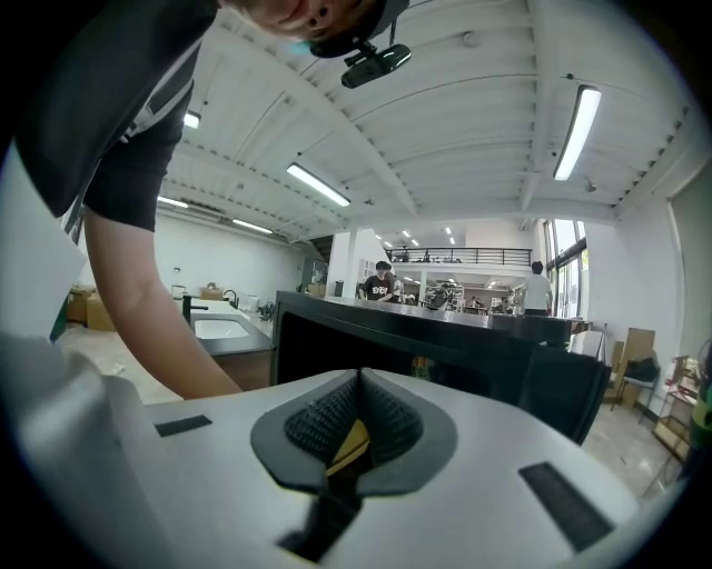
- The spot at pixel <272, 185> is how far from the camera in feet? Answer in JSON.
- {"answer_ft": 8.3}
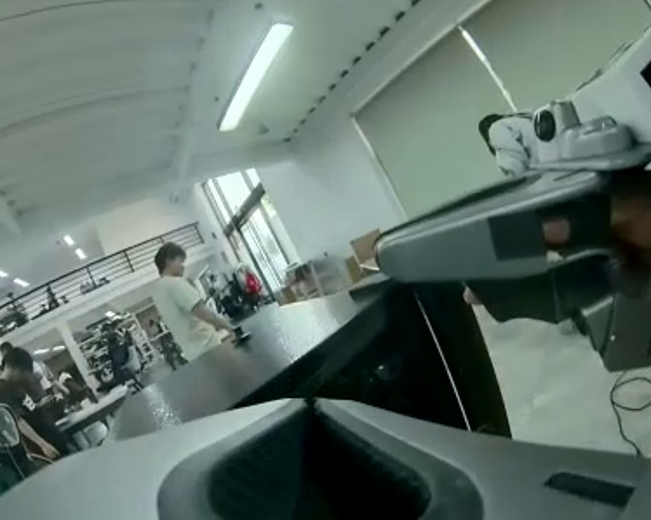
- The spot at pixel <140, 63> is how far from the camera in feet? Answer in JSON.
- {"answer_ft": 5.0}
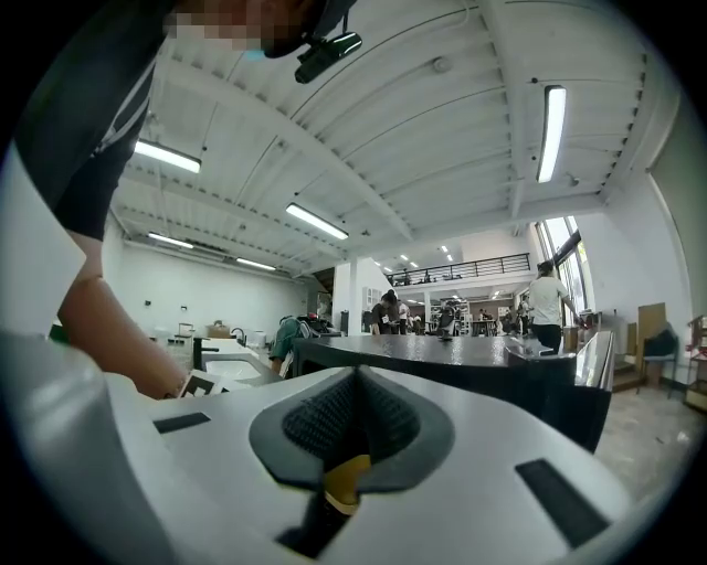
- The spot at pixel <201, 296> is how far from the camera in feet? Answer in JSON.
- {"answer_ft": 13.4}
